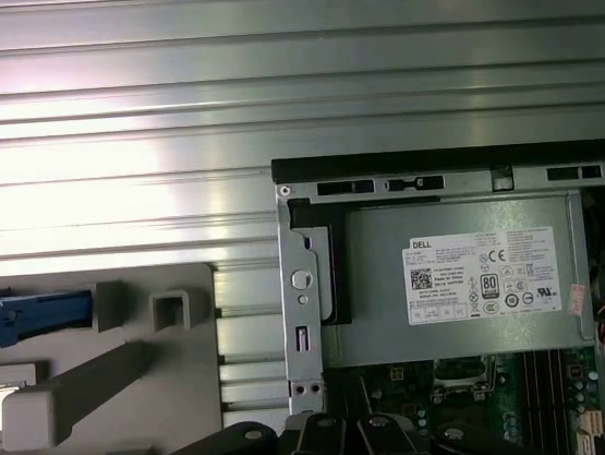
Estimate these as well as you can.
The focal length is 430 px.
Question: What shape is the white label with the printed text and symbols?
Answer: Rectangular

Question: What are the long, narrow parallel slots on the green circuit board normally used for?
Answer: Holding memory modules

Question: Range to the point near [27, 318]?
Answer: ~10.1 in

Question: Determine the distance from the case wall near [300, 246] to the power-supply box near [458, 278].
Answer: ~3.2 in

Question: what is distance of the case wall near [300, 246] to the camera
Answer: ~7.8 in

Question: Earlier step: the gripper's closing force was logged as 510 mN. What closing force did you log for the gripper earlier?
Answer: I logged a closing force of 510 mN.

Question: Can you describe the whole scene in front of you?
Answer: I'm looking down at an opened computer case resting on a ridged metal surface, with some of its internal parts exposed. To the left is a grey fixture with raised parts and a blue item in it, and my dark gripper shows at the bottom edge.

